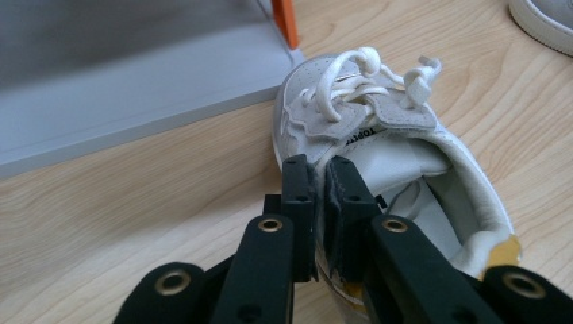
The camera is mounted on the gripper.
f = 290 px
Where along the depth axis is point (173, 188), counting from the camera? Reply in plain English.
Approximately 18.3 cm.
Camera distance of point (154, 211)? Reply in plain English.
Close to 17.6 cm.
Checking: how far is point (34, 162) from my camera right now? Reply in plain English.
Maybe 18.3 cm.
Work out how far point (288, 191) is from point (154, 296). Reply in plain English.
Roughly 4.2 cm in a straight line.
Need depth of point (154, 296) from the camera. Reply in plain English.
About 5.3 cm from the camera.
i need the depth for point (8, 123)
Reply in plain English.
The camera is 19.1 cm from point (8, 123).
